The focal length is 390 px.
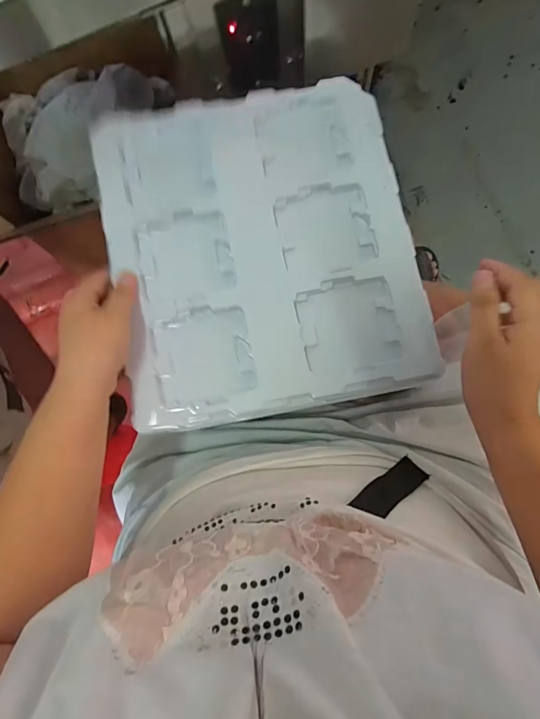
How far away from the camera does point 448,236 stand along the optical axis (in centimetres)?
101.6

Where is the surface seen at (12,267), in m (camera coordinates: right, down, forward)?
(-0.697, -0.250, 1.064)

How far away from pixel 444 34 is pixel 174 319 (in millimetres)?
1216

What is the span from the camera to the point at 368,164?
0.399m

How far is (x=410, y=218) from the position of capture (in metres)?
1.017

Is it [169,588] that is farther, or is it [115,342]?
[115,342]

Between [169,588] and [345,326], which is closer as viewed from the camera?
[169,588]

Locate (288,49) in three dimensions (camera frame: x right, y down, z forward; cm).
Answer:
(2.0, -32.9, 41.7)

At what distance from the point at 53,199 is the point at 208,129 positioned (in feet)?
1.702

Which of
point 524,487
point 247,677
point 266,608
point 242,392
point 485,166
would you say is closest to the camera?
point 247,677

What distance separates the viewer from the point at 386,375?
0.365 meters

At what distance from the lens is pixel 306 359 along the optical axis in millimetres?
366

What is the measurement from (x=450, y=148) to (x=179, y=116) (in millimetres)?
869

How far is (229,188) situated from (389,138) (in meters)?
0.836

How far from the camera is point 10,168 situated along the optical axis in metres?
0.767

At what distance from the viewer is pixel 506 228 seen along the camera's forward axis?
100.4 centimetres

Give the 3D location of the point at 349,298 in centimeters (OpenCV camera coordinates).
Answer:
(7.7, -5.9, 37.9)

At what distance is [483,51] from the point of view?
1.044 m

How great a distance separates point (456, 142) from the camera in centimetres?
100.4

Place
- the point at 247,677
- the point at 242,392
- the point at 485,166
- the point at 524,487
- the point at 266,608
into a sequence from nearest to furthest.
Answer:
1. the point at 247,677
2. the point at 266,608
3. the point at 524,487
4. the point at 242,392
5. the point at 485,166

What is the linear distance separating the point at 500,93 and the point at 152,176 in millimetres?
1099

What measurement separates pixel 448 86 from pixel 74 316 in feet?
3.940

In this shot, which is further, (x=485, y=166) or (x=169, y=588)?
(x=485, y=166)
